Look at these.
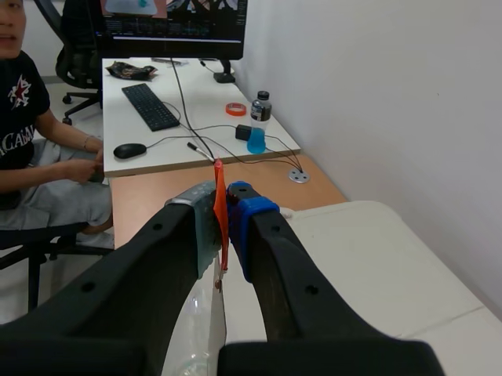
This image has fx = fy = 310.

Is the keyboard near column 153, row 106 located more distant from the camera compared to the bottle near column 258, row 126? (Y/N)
Y

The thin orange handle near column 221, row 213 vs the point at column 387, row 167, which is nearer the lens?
the thin orange handle near column 221, row 213

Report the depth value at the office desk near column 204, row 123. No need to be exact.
roughly 1222 mm

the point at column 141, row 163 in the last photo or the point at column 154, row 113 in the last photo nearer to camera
the point at column 141, row 163 in the last photo

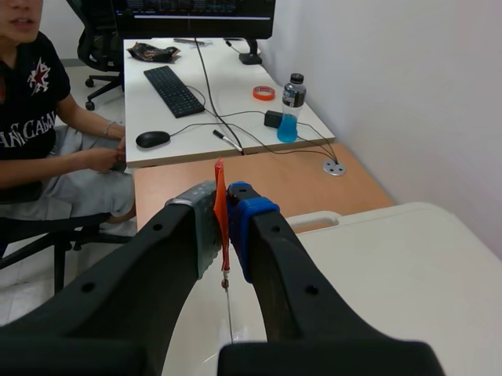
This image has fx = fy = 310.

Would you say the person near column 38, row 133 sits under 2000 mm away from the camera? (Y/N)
Y

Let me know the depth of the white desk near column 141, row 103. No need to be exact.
roughly 1125 mm

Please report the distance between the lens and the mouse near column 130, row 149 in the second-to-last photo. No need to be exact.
roughly 1004 mm

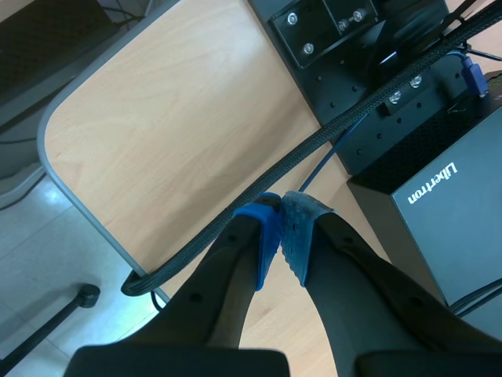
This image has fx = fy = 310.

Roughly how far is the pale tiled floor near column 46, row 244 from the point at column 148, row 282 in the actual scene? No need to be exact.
roughly 934 mm

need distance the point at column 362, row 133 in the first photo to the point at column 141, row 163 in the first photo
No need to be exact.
roughly 684 mm

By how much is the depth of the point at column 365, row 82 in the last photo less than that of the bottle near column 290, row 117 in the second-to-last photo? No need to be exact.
654 mm

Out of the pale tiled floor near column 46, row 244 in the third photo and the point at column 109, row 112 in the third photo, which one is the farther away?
the pale tiled floor near column 46, row 244 in the third photo

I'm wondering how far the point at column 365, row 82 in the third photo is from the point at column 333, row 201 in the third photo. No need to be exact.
roughly 135 mm

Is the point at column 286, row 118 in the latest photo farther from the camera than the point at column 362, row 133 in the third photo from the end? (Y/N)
N

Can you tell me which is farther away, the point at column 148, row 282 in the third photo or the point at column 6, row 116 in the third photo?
the point at column 6, row 116 in the third photo

